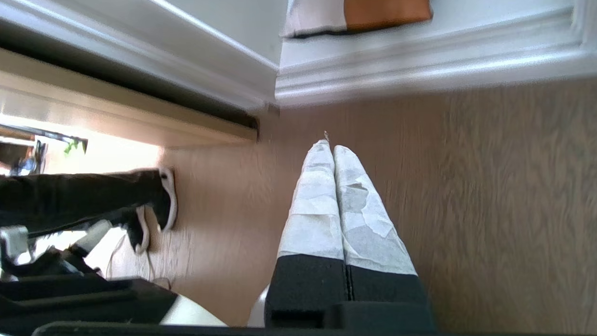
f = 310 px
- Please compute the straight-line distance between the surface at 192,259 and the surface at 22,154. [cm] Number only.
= 321.0
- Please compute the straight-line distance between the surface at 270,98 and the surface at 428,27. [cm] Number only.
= 50.3
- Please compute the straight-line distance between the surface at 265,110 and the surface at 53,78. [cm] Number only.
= 56.8
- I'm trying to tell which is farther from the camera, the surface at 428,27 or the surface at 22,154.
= surface at 22,154
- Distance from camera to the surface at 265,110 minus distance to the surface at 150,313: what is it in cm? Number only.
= 77.3
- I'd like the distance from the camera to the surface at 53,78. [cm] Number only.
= 68.2
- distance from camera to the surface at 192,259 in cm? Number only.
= 129.2
